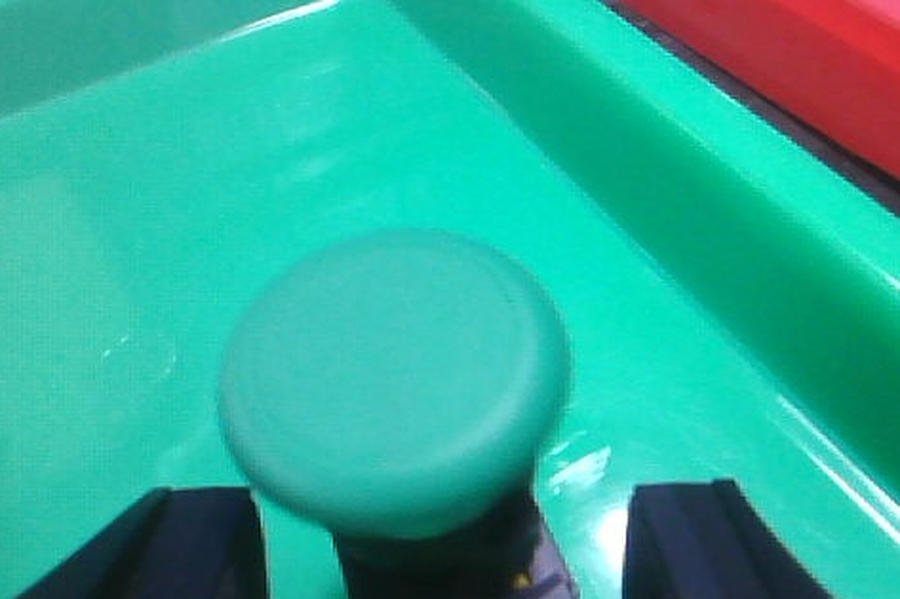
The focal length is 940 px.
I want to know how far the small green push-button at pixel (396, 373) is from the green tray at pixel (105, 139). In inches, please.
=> 7.5 inches
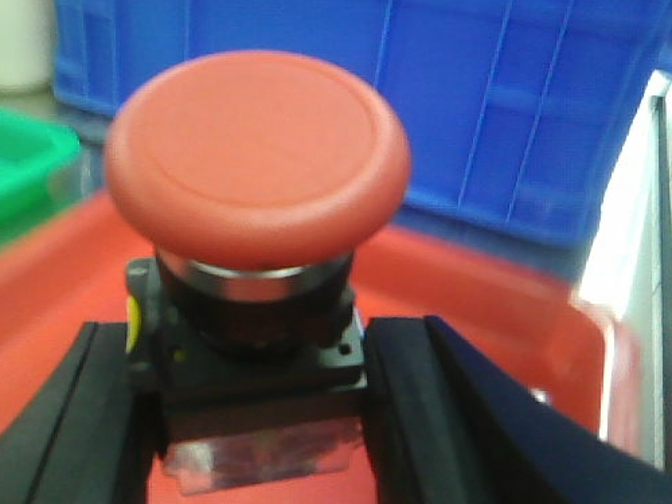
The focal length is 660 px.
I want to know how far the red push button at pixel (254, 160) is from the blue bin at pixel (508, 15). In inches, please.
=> 12.1 inches
